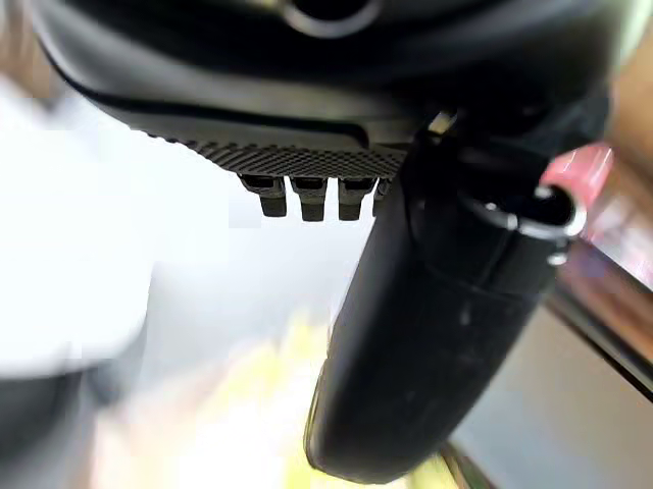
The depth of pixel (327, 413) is 79 mm.
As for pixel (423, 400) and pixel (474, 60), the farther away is pixel (423, 400).
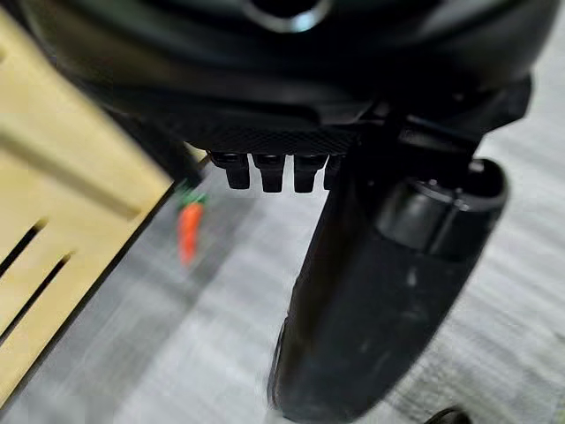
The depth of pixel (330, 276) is 68 mm.
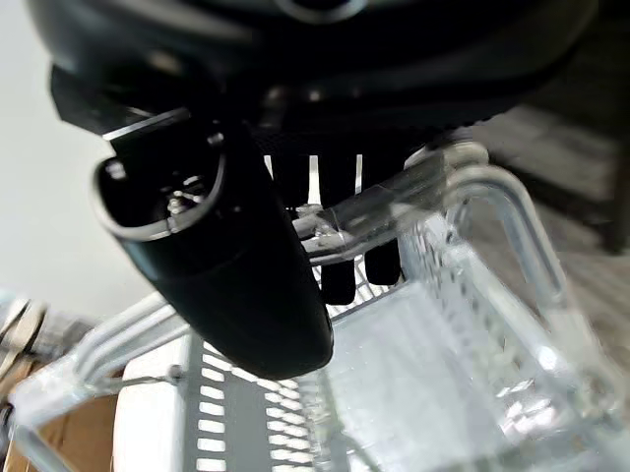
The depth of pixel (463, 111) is 62 mm.
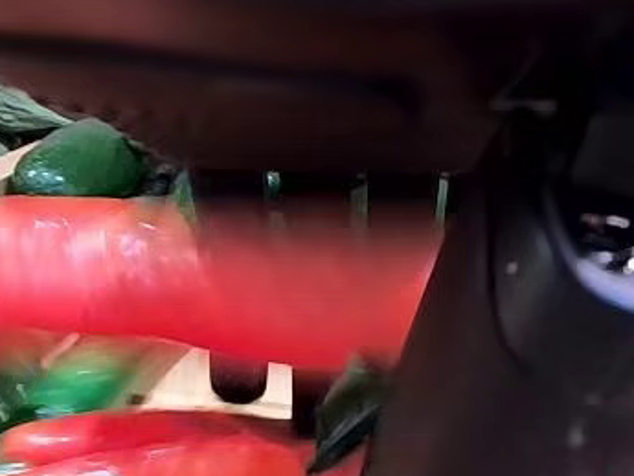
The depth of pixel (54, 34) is 57 mm.
